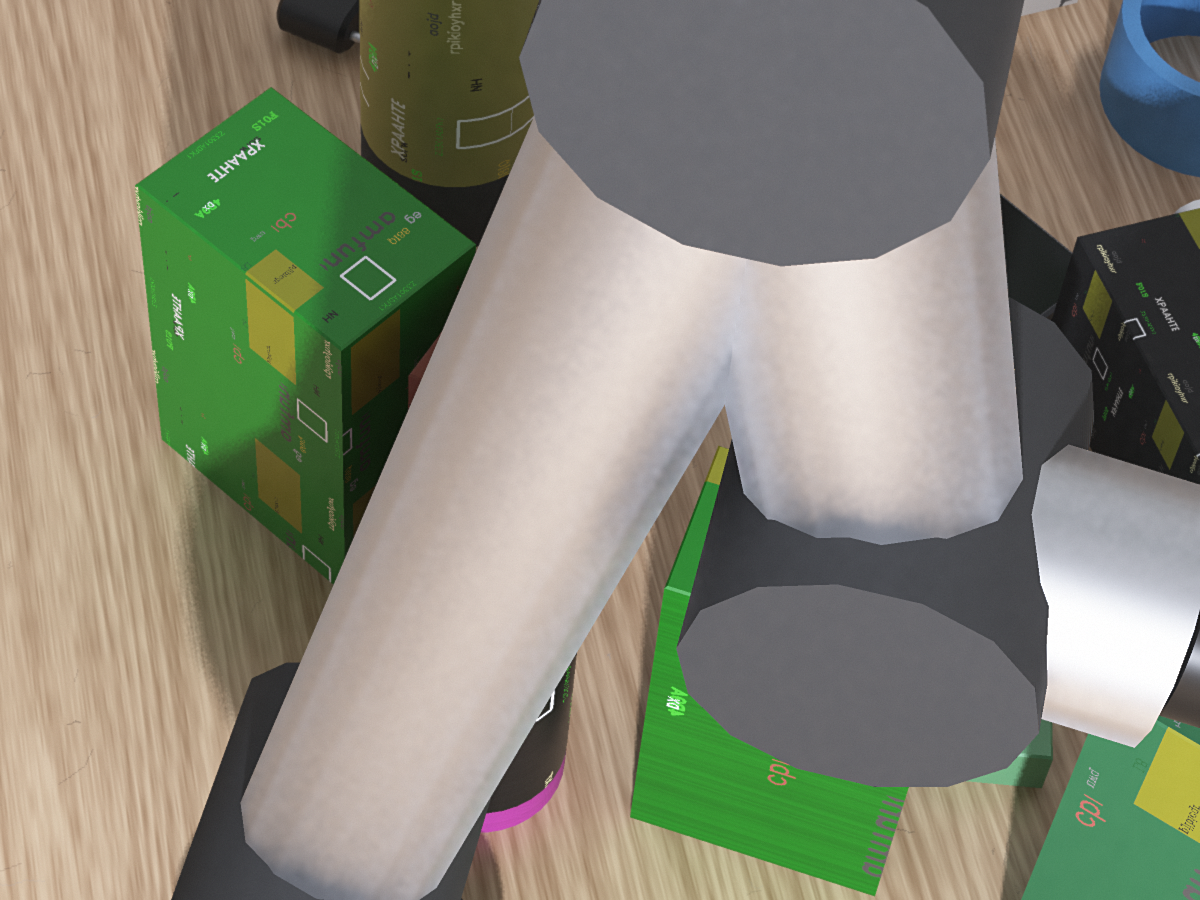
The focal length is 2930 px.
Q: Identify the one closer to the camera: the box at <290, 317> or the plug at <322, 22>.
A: Going with the box.
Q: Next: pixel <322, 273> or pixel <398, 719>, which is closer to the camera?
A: It's pixel <398, 719>.
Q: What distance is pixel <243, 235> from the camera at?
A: 101.3 centimeters, roughly.
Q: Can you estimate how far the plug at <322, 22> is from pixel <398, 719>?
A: 56.4 centimeters or so.
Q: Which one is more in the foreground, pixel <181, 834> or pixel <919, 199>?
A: Pixel <919, 199> is nearer the lens.
